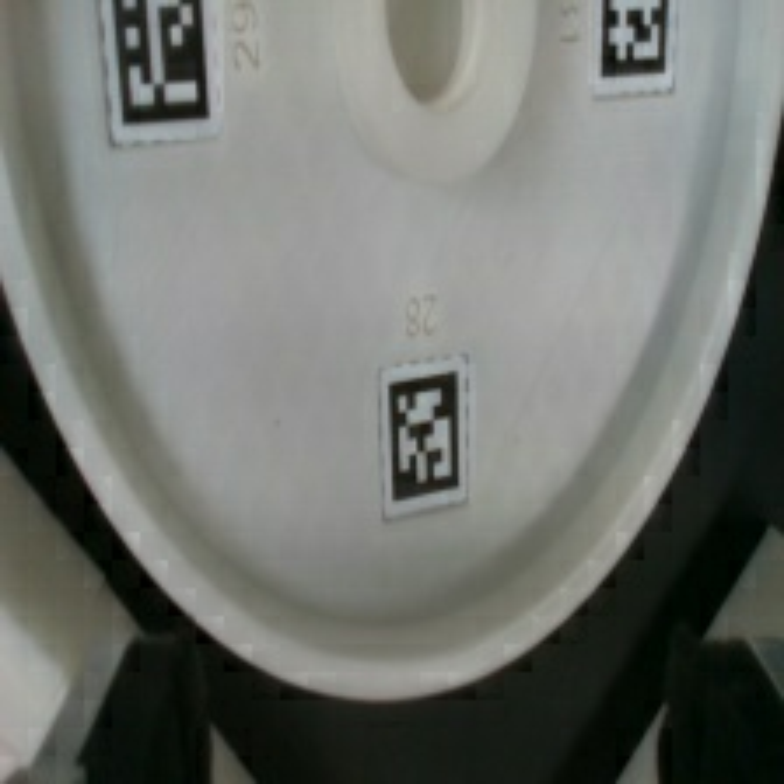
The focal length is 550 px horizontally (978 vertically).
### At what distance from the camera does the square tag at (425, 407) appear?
approximately 15.3 centimetres

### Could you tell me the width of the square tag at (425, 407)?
approximately 2.4 centimetres

